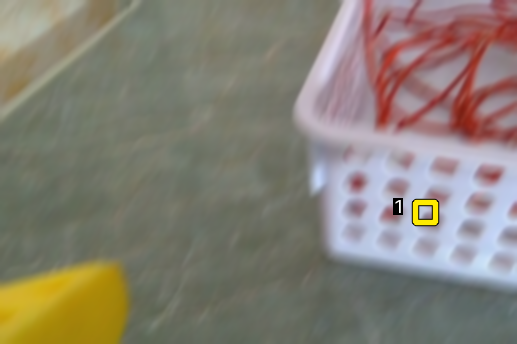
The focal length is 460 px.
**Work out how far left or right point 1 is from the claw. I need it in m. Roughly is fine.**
0.03 metres right.

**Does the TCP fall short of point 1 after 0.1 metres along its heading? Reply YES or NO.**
NO.

